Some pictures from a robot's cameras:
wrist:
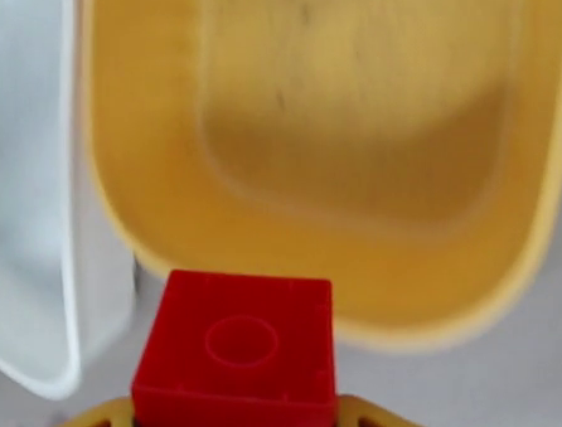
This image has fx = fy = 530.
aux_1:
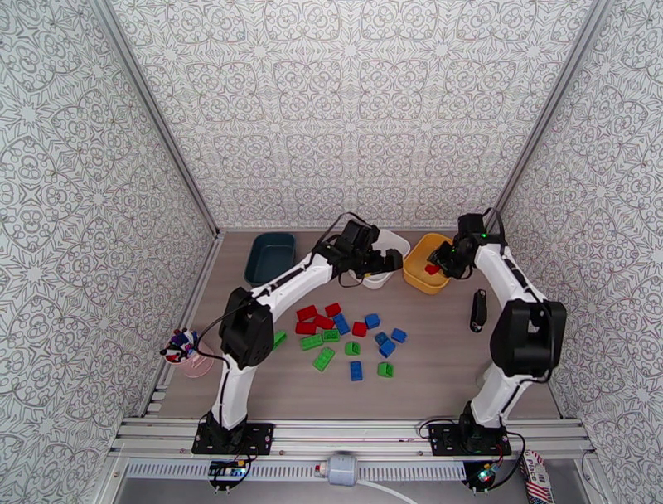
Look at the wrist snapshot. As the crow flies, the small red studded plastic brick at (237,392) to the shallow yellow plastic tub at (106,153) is 0.141 metres.
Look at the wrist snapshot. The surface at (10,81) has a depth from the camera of 0.286 metres.
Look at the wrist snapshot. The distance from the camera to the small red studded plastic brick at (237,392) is 0.073 metres.
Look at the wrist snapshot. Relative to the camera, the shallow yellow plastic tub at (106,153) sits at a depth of 0.191 metres.
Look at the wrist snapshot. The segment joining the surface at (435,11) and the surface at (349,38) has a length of 0.036 metres.
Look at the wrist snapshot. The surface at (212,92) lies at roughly 0.230 metres from the camera.
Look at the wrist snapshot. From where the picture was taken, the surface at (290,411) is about 0.072 metres away.
